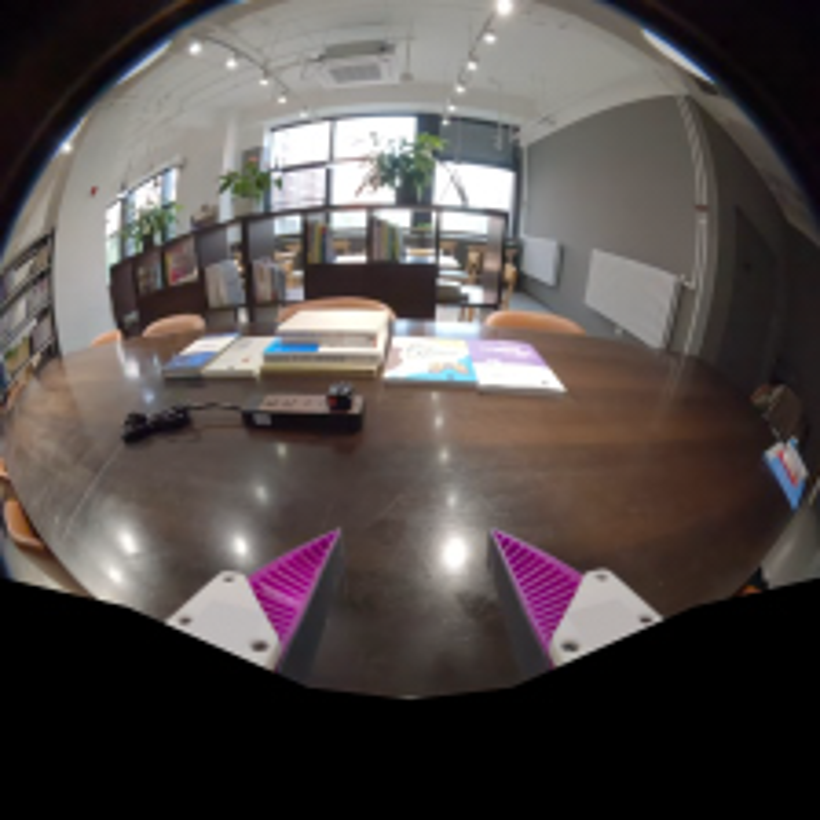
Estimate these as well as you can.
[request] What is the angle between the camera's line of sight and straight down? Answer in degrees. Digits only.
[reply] 58
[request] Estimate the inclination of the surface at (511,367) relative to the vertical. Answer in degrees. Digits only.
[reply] 88
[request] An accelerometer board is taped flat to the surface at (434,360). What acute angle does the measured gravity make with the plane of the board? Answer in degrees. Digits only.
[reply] 89
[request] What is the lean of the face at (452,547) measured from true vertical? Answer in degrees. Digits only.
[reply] 90
